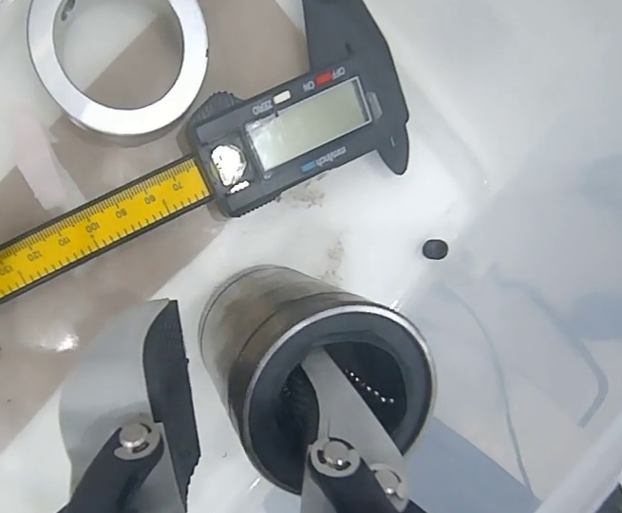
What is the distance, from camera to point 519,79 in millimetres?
201

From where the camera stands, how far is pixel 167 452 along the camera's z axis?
0.271 ft

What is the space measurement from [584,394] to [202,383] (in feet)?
0.392

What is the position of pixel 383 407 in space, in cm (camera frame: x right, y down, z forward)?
(2.0, 4.1, 12.6)

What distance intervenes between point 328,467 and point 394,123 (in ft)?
0.393

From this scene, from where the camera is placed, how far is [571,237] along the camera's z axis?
165mm

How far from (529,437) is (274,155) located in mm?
110

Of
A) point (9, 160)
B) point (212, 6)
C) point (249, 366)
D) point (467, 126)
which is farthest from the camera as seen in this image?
point (467, 126)

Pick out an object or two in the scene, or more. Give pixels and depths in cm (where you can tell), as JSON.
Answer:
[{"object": "silver ring", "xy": [42, 41]}, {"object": "dark metal cylinder", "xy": [254, 314], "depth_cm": 12.3}]

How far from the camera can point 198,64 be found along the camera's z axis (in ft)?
0.455

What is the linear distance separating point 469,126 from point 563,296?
0.077 m

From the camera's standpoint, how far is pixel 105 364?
0.329 ft

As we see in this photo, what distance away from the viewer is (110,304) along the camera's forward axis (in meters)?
0.149

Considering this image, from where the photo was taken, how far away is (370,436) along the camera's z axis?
0.323 ft

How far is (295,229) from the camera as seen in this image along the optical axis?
17.2 cm

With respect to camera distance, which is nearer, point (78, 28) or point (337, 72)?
point (78, 28)

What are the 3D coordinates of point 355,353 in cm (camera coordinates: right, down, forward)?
(1.2, 2.6, 12.6)

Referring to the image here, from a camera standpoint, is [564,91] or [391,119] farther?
[564,91]
